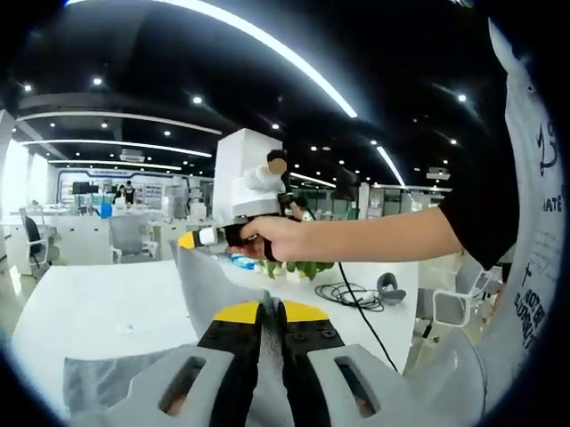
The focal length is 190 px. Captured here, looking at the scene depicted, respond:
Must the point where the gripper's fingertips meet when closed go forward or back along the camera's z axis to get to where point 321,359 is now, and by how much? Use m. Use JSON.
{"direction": "back", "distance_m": 0.070}

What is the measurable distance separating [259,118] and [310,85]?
4.402 feet

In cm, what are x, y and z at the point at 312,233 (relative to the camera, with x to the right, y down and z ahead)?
(4.1, 2.0, 22.3)

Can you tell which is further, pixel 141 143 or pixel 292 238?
pixel 141 143

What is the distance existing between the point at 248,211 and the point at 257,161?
3.650 metres

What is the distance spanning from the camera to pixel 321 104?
283.8 cm

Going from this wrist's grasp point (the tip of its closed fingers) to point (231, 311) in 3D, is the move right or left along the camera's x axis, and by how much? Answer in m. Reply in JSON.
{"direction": "left", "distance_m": 0.023}

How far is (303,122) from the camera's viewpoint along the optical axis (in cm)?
348.1

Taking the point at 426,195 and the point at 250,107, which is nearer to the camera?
the point at 250,107

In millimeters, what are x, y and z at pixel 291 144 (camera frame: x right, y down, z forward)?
(349, -1822, 4497)

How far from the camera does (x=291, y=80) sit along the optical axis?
7.525 feet

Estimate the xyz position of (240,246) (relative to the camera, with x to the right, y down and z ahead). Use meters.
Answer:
(-0.056, 0.045, 0.283)

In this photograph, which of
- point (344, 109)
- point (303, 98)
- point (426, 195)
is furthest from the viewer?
point (426, 195)

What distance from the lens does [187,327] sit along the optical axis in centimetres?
43.6

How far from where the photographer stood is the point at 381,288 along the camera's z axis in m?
0.685

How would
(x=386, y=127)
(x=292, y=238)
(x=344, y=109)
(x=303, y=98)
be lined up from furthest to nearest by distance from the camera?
(x=386, y=127) → (x=303, y=98) → (x=344, y=109) → (x=292, y=238)

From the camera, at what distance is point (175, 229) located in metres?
2.469

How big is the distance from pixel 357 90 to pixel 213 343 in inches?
125.04

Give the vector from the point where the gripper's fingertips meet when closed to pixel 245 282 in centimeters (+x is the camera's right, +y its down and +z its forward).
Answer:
(-14.9, 25.5, 71.4)

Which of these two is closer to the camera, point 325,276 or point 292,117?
point 325,276

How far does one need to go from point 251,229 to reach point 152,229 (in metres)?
2.658

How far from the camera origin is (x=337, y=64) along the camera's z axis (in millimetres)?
1740

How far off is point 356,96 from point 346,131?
4.215 feet

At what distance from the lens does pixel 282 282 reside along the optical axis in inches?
34.55

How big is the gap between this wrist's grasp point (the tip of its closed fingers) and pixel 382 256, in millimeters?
140

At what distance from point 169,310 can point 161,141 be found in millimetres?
5260

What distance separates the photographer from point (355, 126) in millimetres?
3374
